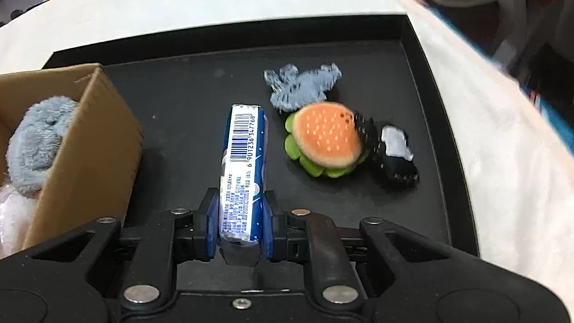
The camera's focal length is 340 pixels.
Question: The black tray seen at (438, 108) should sit in the middle of the final image. Adding canvas is not allowed, only trimming: which side, left or right?
Answer: left

Question: When the black tray seen at (438, 108) is dragged toward the photo's centre, which side of it trails, left or right?
Answer: right

Question: Which of the blue tissue pack or the grey plush seen at (301, 86) would a ball rolled straight from the camera at constant speed hit first, if aimed at each in turn?
Answer: the blue tissue pack

